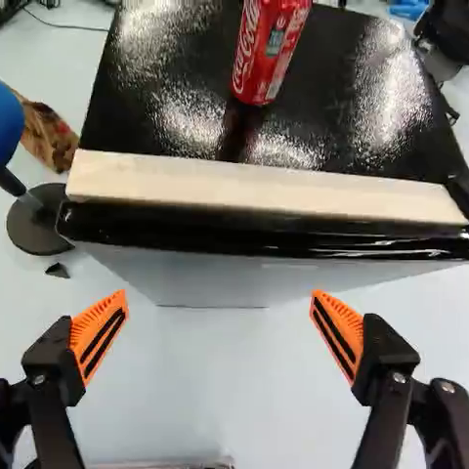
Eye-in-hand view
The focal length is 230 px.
length the pale strip near (102, 175) please
Report lengths in inches. Round it. Reply in plain English. The span of the pale strip near (102, 175) along its longest direction is 16 inches.
What's the length of the vector from the pale strip near (102, 175) to the red drink can near (273, 23), in inches? Round it. Reply in plain English. Straight-line distance, the pale strip near (102, 175) to the red drink can near (273, 23): 8 inches.
